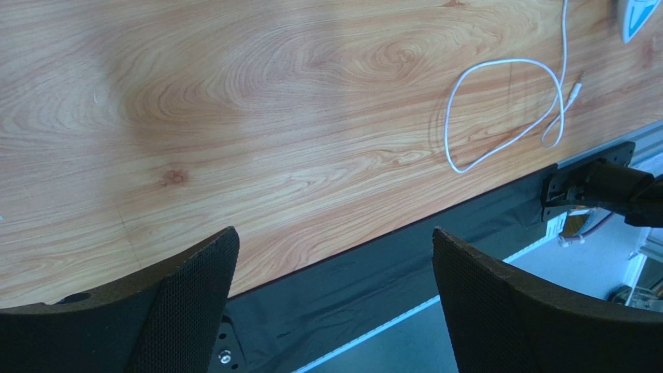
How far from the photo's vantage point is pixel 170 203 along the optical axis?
234mm

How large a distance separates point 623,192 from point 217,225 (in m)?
0.485

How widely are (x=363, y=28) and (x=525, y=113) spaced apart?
0.756 ft

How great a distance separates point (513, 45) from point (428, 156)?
0.138 metres

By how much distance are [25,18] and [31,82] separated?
31 mm

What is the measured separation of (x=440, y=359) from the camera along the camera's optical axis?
1.581 ft

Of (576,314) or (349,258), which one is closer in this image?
(576,314)

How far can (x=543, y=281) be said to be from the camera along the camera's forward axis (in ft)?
0.293

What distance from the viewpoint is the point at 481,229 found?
0.411 metres

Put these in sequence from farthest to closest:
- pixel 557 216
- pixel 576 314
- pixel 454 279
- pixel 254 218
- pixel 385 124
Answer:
1. pixel 557 216
2. pixel 385 124
3. pixel 254 218
4. pixel 454 279
5. pixel 576 314

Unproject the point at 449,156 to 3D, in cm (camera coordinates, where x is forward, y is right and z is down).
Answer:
(34.0, 11.5, -3.3)

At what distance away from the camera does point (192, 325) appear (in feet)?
0.330

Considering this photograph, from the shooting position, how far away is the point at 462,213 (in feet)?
1.262

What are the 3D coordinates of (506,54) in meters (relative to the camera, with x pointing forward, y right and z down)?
(0.328, 0.168, -0.133)

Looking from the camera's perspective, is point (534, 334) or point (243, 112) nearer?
point (534, 334)

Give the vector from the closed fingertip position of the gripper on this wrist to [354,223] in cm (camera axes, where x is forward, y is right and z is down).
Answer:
(16.8, 1.8, 1.3)

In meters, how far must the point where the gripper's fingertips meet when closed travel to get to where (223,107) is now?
0.131

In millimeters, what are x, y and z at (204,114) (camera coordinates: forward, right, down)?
(223, -87, -50)

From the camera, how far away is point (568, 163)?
17.86 inches

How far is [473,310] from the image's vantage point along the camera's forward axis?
0.335ft

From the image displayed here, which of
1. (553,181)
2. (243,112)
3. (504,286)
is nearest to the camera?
(504,286)

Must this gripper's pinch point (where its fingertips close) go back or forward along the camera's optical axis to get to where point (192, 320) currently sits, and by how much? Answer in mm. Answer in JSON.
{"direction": "back", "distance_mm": 49}

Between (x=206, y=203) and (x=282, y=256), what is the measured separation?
0.276 ft

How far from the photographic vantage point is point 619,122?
18.71 inches

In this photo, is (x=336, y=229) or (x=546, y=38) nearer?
(x=336, y=229)

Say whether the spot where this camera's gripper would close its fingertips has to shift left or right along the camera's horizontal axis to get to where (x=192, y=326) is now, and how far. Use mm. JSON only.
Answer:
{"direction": "left", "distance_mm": 42}

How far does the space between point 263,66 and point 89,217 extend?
0.491 feet
